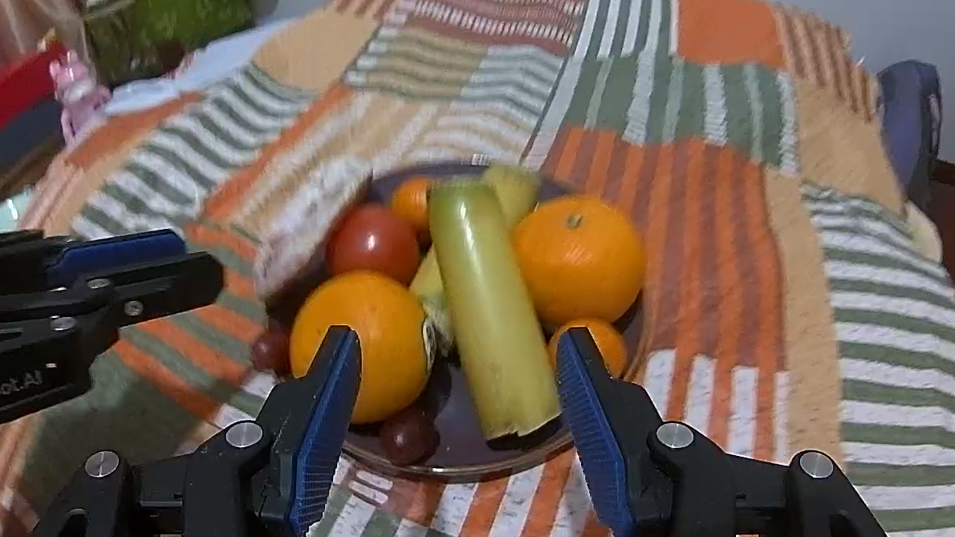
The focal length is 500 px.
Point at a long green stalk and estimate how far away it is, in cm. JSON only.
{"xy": [489, 307], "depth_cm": 19.3}
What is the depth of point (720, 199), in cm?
29.7
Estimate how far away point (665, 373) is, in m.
0.211
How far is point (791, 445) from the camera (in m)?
0.175
